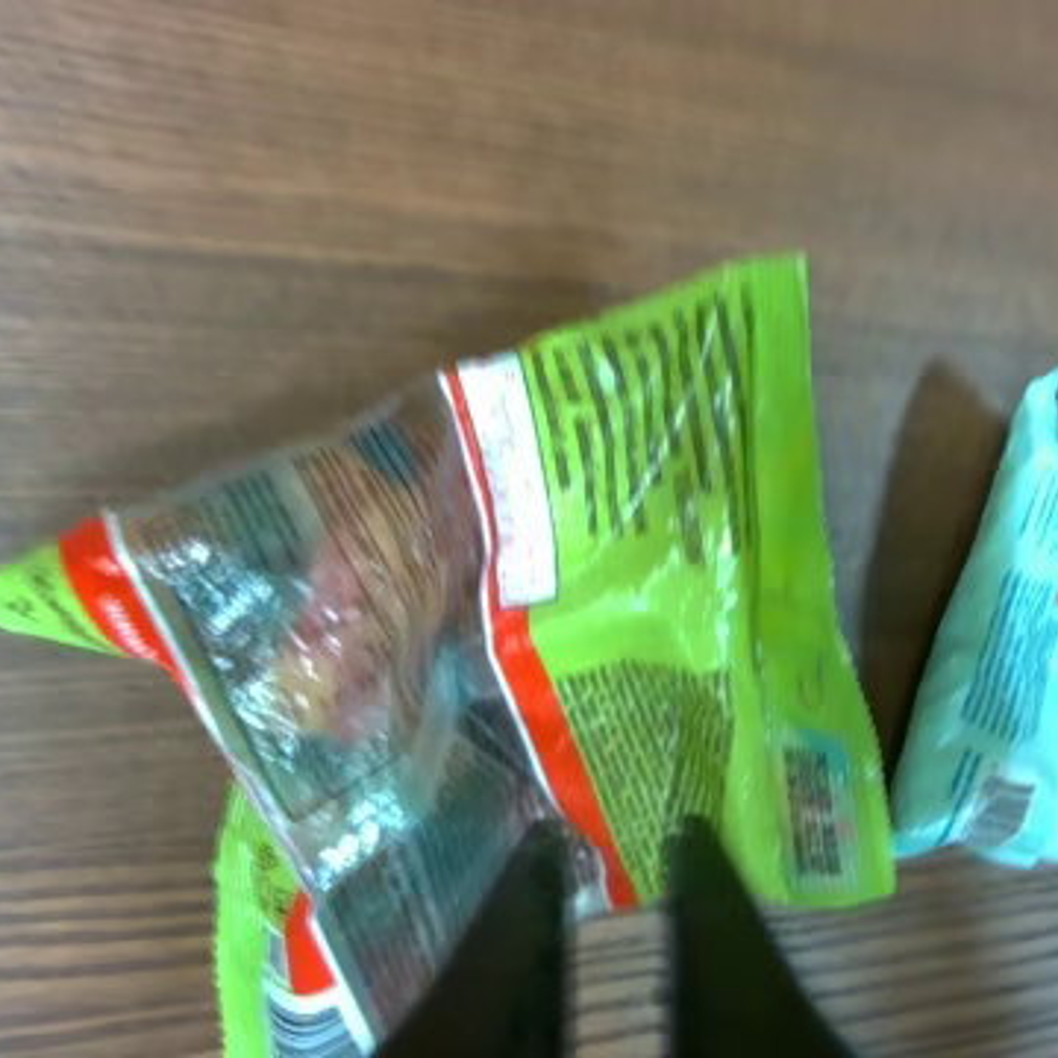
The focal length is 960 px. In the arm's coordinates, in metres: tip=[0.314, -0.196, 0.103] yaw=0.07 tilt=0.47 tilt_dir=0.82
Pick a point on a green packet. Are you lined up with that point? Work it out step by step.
Green packet: pixel (495, 586)
Going straight down, the gripper lands at: (462, 654)
Error right in the image: about 0.007 m
Error up in the image: about 0.012 m
Image right, in the arm's axes = (cos(yaw), sin(yaw)) = (cos(0.07), sin(0.07)) = (0.998, 0.070)
Image up, in the arm's axes = (-sin(yaw), cos(yaw)) = (-0.070, 0.998)
Move = error right * image right + error up * image up = 0.007 * (0.998, 0.070) + 0.012 * (-0.070, 0.998) = (0.006, 0.012) m
Target = tip + move = (0.314, -0.196) + (0.006, 0.012) = (0.320, -0.184) m
Distance to move = sqrt(0.006^2 + 0.012^2) = 0.013 m
Lined up (within 0.02 m)? 0.013 < 0.02, so yes
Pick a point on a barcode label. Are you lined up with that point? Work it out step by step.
Barcode label: pixel (1006, 794)
Going straight down, the gripper lands at: (462, 654)
Error right in the image: about 0.130 m
Error up in the image: about -0.046 m
Image right, in the arm's axes = (cos(yaw), sin(yaw)) = (cos(0.07), sin(0.07)) = (0.998, 0.070)
Image up, in the arm's axes = (-sin(yaw), cos(yaw)) = (-0.070, 0.998)
Move = error right * image right + error up * image up = 0.130 * (0.998, 0.070) + (-0.046) * (-0.070, 0.998) = (0.133, -0.037) m
Target = tip + move = (0.314, -0.196) + (0.133, -0.037) = (0.447, -0.233) m
Distance to move = sqrt(0.133^2 + (-0.037)^2) = 0.138 m
Lined up (within 0.02 m)? 0.138 >= 0.02, so no
